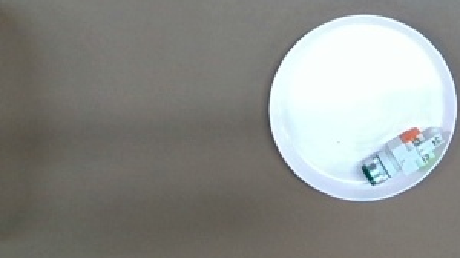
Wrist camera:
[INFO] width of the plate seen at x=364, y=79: 0.19 meters
